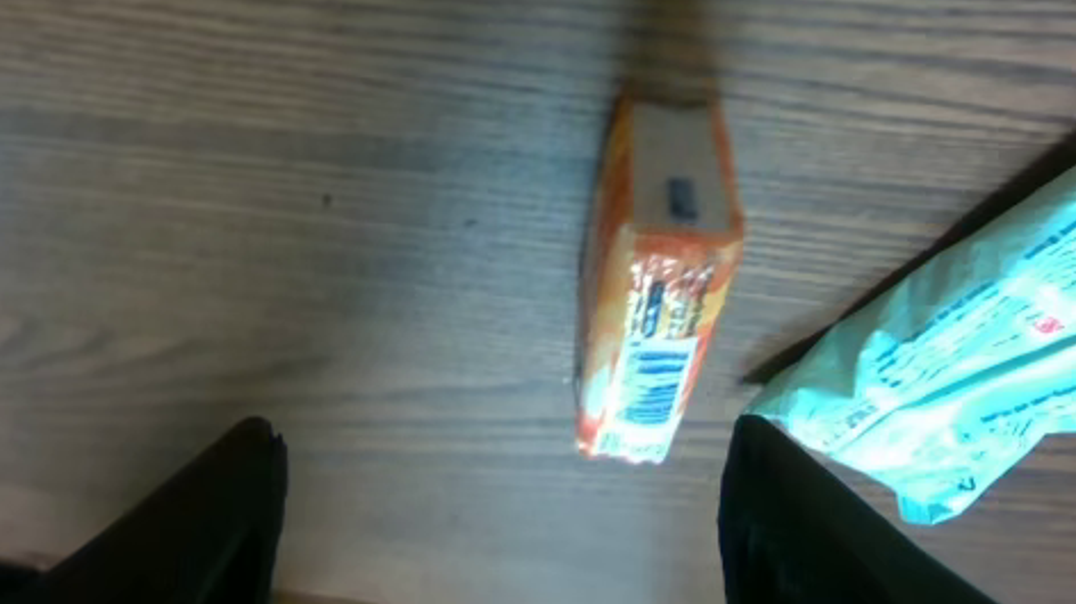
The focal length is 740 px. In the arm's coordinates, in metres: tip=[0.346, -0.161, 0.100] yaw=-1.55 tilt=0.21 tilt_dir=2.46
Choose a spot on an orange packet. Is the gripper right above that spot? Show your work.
Orange packet: at (666, 226)
Spot straight below the gripper: (547, 87)
Error right in the picture: about 0.027 m
Error up in the picture: about -0.003 m
Picture right, in the arm's axes = (cos(yaw), sin(yaw)) = (cos(-1.55), sin(-1.55)) = (0.021, -1.000)
Picture up, in the arm's axes = (-sin(yaw), cos(yaw)) = (1.000, 0.021)
Move = error right * picture right + error up * picture up = 0.027 * (0.021, -1.000) + (-0.003) * (1.000, 0.021) = (-0.002, -0.027) m
New position = tip + move = (0.346, -0.161) + (-0.002, -0.027) = (0.344, -0.188) m
Length of the move = sqrt((-0.002)^2 + (-0.027)^2) = 0.027 m
Lined up (within 0.02 m)? 0.027 >= 0.02, so no
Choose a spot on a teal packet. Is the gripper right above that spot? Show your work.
Teal packet: at (1042, 336)
Spot straight below the gripper: (547, 87)
Error right in the picture: about 0.124 m
Error up in the picture: about -0.045 m
Picture right, in the arm's axes = (cos(yaw), sin(yaw)) = (cos(-1.55), sin(-1.55)) = (0.021, -1.000)
Picture up, in the arm's axes = (-sin(yaw), cos(yaw)) = (1.000, 0.021)
Move = error right * picture right + error up * picture up = 0.124 * (0.021, -1.000) + (-0.045) * (1.000, 0.021) = (-0.042, -0.125) m
New position = tip + move = (0.346, -0.161) + (-0.042, -0.125) = (0.304, -0.286) m
Length of the move = sqrt((-0.042)^2 + (-0.125)^2) = 0.132 m
Lined up (within 0.02 m)? 0.132 >= 0.02, so no
